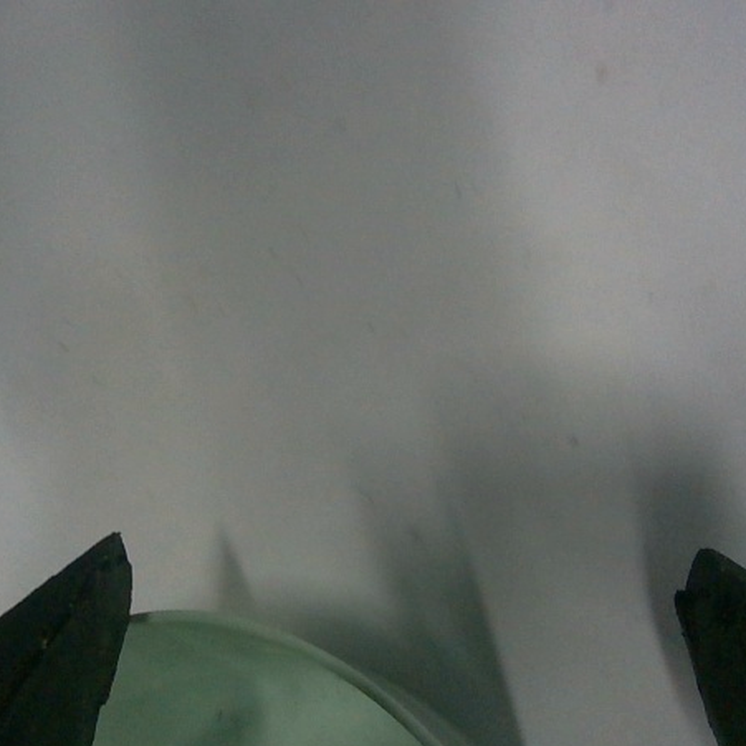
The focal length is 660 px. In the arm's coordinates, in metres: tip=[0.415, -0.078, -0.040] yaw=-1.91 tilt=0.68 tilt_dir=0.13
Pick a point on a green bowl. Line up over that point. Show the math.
Green bowl: at (253, 713)
Spot straight below the gripper: (445, 540)
Offset right in the picture ≈ -0.041 m
Offset up in the picture ≈ -0.039 m
Picture right, in the arm's axes = (cos(yaw), sin(yaw)) = (cos(-1.91), sin(-1.91)) = (-0.333, -0.943)
Picture up, in the arm's axes = (-sin(yaw), cos(yaw)) = (0.943, -0.333)
Move = offset right × picture right + offset up × picture up = -0.041 × (-0.333, -0.943) + (-0.039) × (0.943, -0.333) = (-0.023, 0.052) m
Target = tip + move = (0.415, -0.078) + (-0.023, 0.052) = (0.392, -0.026) m
Length of the move = √((-0.023)² + 0.052²) = 0.057 m
Lined up before moving (within 0.02 m)? 0.057 ≥ 0.02, so no
